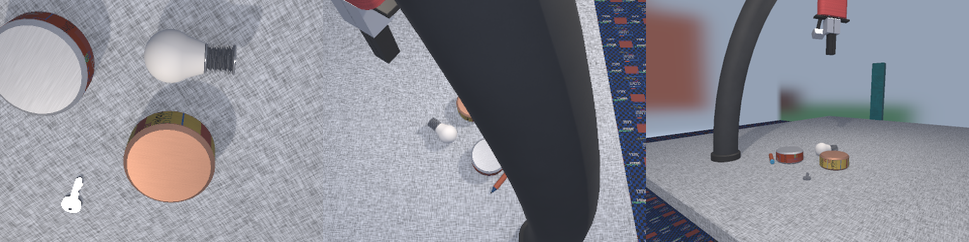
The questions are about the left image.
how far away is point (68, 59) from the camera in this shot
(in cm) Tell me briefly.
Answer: The range from the camera to point (68, 59) is 40.5 centimeters.
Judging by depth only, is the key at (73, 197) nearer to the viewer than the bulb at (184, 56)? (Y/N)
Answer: N
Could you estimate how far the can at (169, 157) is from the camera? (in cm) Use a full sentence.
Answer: The can at (169, 157) lies at roughly 43.6 centimeters from the camera.
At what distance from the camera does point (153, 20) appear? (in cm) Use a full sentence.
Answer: Seen from the camera, point (153, 20) lies at a depth of 41.9 centimeters.
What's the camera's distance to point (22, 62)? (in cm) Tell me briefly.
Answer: Point (22, 62) sits 41.0 centimeters from the camera.
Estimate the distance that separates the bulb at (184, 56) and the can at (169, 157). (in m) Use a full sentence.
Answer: The actual distance between the bulb at (184, 56) and the can at (169, 157) is close to 0.098 meters.
